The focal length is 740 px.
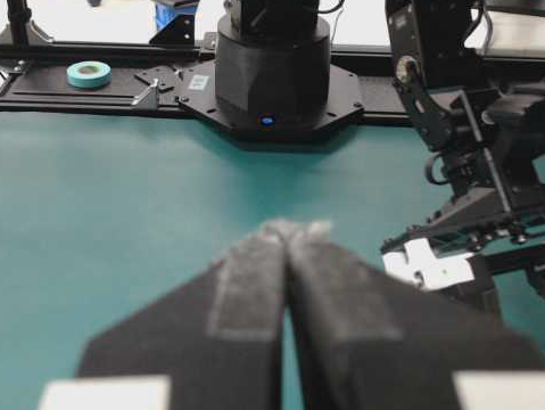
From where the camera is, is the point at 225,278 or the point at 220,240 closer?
the point at 225,278

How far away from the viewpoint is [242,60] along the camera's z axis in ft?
2.421

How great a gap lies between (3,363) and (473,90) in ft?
1.173

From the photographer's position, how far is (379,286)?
0.281ft

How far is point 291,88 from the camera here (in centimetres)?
74.4

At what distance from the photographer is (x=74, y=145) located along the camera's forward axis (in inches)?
28.75

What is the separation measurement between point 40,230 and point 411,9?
0.343 meters

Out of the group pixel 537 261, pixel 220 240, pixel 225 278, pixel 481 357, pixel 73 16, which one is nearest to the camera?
pixel 481 357

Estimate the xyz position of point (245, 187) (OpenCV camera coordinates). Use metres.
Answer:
(-0.025, -0.016, 0.683)

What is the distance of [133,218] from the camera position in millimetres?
633

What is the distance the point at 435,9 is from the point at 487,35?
453 mm

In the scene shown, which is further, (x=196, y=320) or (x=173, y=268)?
(x=173, y=268)

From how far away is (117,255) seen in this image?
0.588 m

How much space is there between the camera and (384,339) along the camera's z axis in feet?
0.222

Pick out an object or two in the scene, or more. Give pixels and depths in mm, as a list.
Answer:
- tape roll (90, 74): 834 mm

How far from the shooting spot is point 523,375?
0.063m

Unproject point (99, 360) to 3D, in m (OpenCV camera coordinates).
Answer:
(-0.016, 0.014, 0.067)

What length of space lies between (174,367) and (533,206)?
1.240 ft
